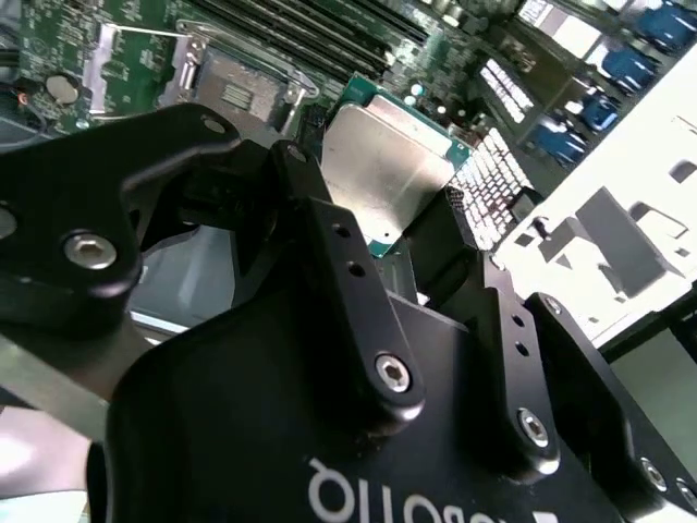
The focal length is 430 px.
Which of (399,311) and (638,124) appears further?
(638,124)

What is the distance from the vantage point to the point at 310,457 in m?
0.060

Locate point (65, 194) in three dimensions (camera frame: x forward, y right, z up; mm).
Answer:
(68, -45, 10)

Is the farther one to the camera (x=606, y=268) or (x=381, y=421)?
(x=606, y=268)

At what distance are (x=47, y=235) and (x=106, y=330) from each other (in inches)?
0.63

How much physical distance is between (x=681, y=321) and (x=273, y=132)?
5.310 ft

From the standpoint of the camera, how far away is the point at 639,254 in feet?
0.967

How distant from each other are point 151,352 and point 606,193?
38.1cm

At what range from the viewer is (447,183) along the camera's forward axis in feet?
0.517

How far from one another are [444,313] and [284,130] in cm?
24.9

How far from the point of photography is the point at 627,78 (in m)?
0.192

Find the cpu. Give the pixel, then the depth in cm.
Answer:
(390, 163), 14.9 cm

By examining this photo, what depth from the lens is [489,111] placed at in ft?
0.982

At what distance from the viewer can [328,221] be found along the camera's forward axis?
0.090m

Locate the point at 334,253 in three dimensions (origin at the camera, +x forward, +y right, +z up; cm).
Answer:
(8.3, -0.2, 0.1)

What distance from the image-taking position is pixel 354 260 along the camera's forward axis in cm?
8.5

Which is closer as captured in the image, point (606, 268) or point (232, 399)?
point (232, 399)

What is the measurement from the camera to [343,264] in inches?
3.24
